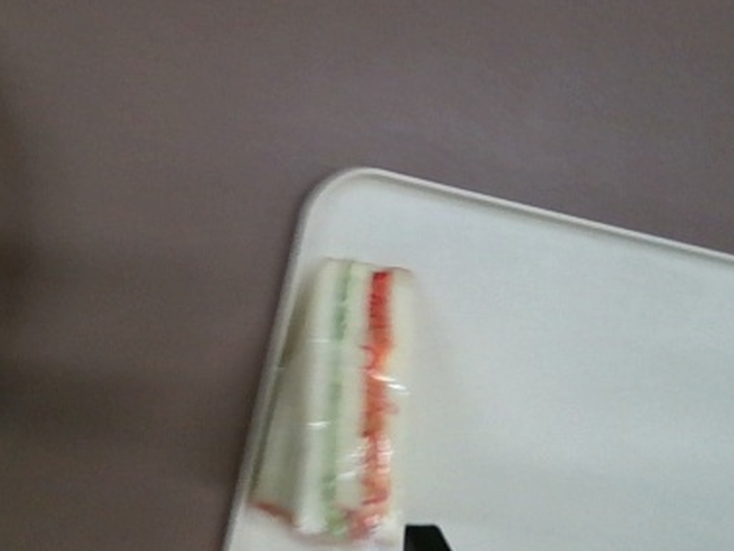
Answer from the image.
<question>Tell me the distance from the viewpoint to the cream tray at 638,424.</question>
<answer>approx. 0.437 meters</answer>
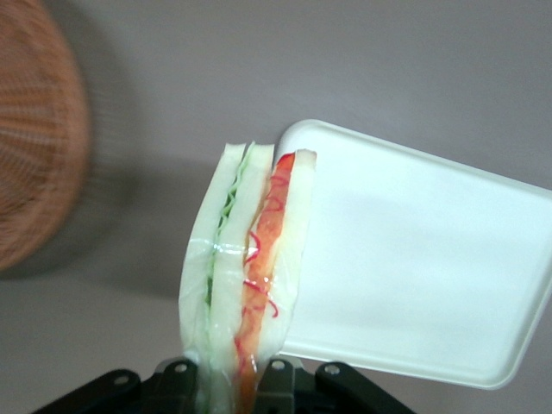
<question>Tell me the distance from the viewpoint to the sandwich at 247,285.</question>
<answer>approx. 0.121 meters</answer>
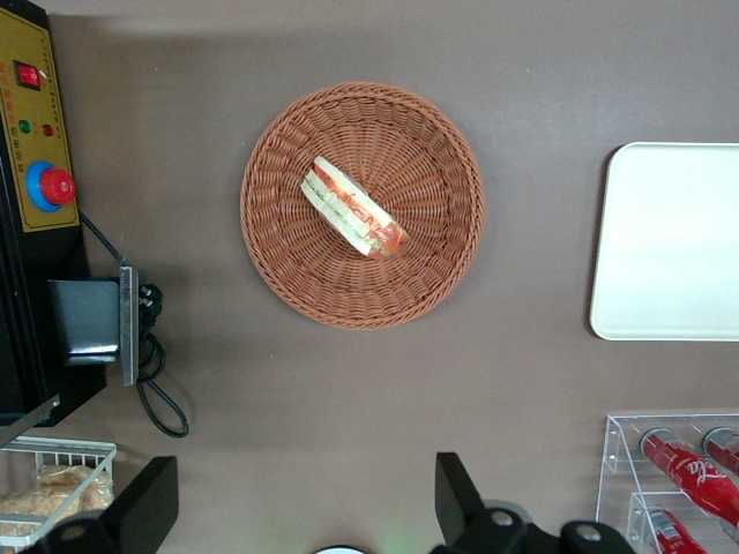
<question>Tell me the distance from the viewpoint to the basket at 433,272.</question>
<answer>approx. 0.576 meters</answer>
